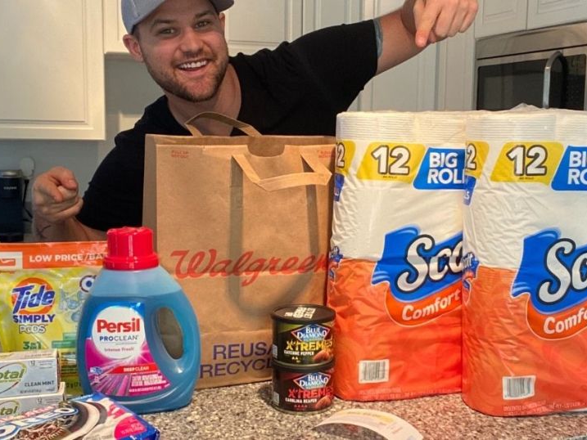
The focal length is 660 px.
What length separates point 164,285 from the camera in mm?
708

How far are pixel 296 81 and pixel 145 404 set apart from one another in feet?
3.31

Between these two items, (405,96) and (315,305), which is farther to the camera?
(405,96)

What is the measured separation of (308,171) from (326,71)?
0.82 meters

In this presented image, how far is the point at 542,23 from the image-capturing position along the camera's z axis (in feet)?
7.37

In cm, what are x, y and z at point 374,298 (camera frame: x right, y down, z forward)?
(9, 9, 76)

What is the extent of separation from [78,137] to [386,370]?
2.38 metres

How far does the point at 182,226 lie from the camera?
76 centimetres

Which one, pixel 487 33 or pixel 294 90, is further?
pixel 487 33

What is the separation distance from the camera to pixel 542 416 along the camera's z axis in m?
0.74

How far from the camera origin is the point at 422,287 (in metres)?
0.77

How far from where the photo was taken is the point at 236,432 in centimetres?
68

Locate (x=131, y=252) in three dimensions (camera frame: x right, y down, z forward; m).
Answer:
(-0.17, 0.03, 0.69)

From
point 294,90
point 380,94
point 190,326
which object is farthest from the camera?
point 380,94

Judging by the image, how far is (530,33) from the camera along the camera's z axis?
2.29m

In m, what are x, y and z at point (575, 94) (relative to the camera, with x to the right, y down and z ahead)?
(0.92, -0.41, 2.15)

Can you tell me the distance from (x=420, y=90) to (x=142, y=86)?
136 centimetres

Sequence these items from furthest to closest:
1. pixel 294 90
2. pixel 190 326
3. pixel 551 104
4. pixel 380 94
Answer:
pixel 380 94 → pixel 551 104 → pixel 294 90 → pixel 190 326

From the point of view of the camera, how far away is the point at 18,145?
313 cm

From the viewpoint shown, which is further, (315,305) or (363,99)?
(363,99)

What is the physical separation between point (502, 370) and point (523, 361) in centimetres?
3

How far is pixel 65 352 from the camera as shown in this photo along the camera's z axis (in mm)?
776

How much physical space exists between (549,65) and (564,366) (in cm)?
160
